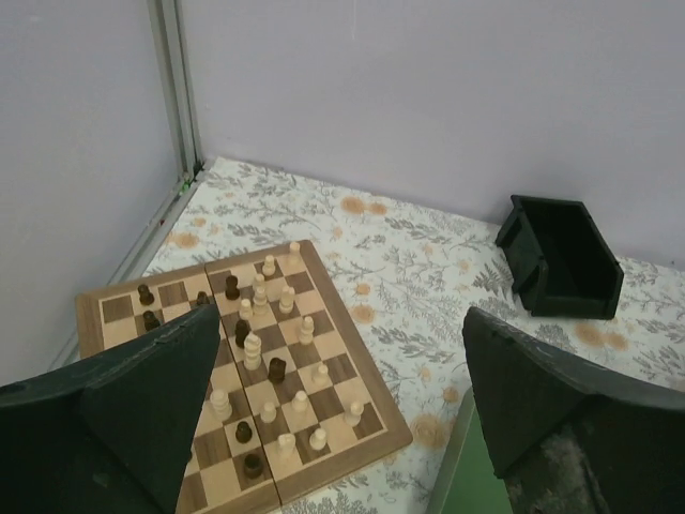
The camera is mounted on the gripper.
Question: What's the z-distance of the board at pixel 116,311 from the camera?
A: 46.2 cm
B: 30.3 cm
C: 19.9 cm
D: 70.5 cm
Answer: A

Question: Which side of the fingers is the board at pixel 116,311 on, and how far over?
A: right: 25.4 cm
B: left: 25.4 cm
Answer: B

